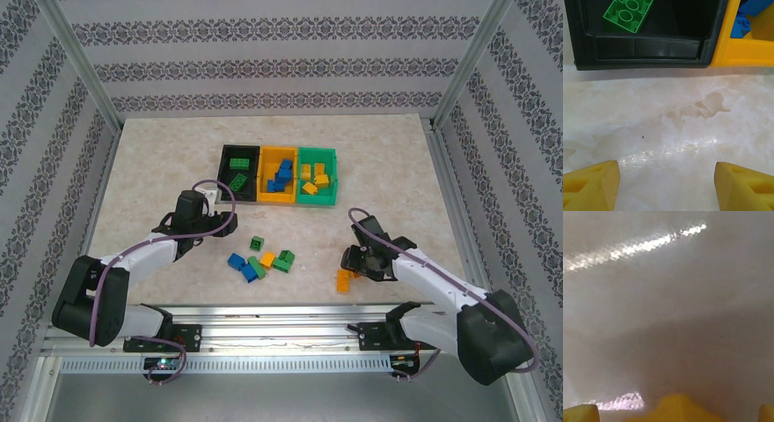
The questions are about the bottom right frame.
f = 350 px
What's the depth of pixel <642, 338> in this frame (inches)? A rough figure will do. Tell me briefly.
From the lens, pixel <642, 338> is about 4 in away.
Say the depth of pixel <601, 223>. I need it in inches. A rough figure will do. Tell me briefly.
The z-distance from the camera to pixel <601, 223> is 4 in.
How far apart, point to point, are pixel <755, 341> and pixel <624, 391> (inches)? A rough figure will do. Tell me briefly.
Going straight from pixel <755, 341> to pixel <624, 391> covers 2 in.
What is the depth value of pixel <630, 413> (inches)? A rough figure will do. Tell me briefly.
The image puts pixel <630, 413> at a depth of 5 in.
Depth of pixel <675, 302> from the viewer (inches)? A rough figure will do. Tell me briefly.
The camera sees pixel <675, 302> at a depth of 4 in.
For this image, determine the depth of pixel <730, 407>. I need it in inches. A rough figure will do. Tell me briefly.
The camera sees pixel <730, 407> at a depth of 4 in.
What's the range from the camera to pixel <624, 391> (inches)? A rough figure will do. Tell me briefly.
The range from the camera to pixel <624, 391> is 5 in.
How far does the camera sit from pixel <755, 341> (inches)? A rough figure will do. Tell me briefly.
The camera's distance to pixel <755, 341> comes out to 4 in.
